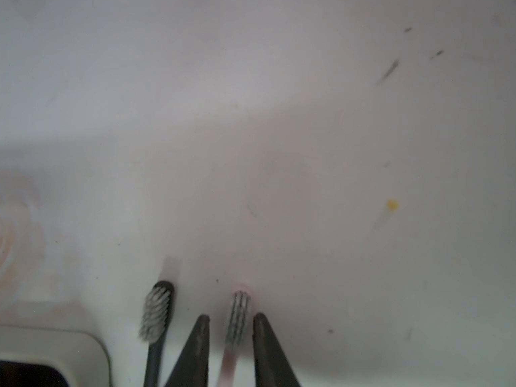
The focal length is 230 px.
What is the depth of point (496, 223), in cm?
8.7
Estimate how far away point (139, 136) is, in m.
0.115
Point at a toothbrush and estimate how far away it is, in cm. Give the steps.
Pixel: (159, 299)
Endpoints: (139, 331), (165, 335)
Size in the image = √((165 - 139)² + (335 - 331)²) = 26 px
True size ≈ 1.3 cm
Distance from the camera = focal length × true size / size in the image = 230 × 1.3 / 26 = 11.5 cm
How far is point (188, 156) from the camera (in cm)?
11.0
